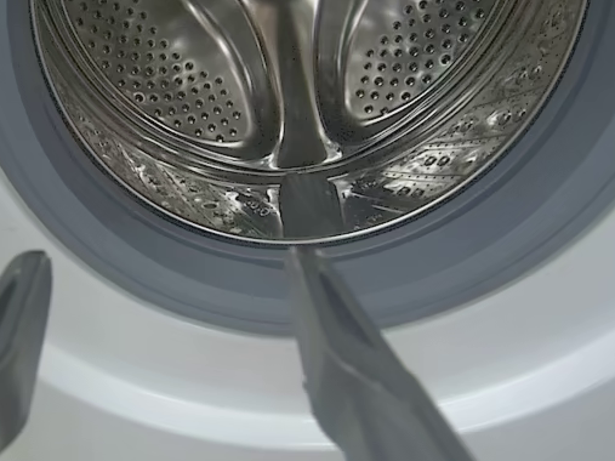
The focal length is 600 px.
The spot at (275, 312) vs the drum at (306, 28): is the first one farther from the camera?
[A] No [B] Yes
A
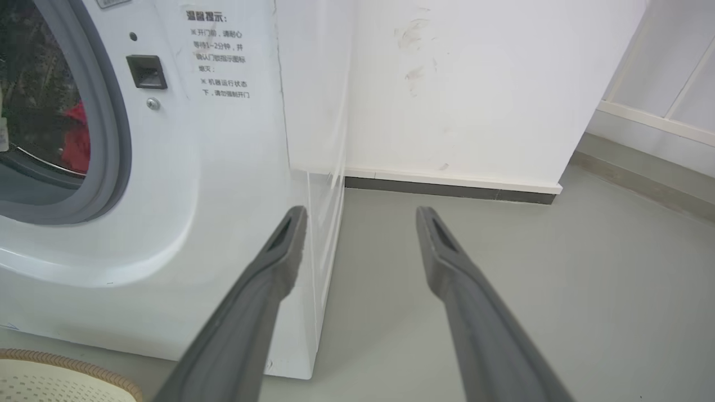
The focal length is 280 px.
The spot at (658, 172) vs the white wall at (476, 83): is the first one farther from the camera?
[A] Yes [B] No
A
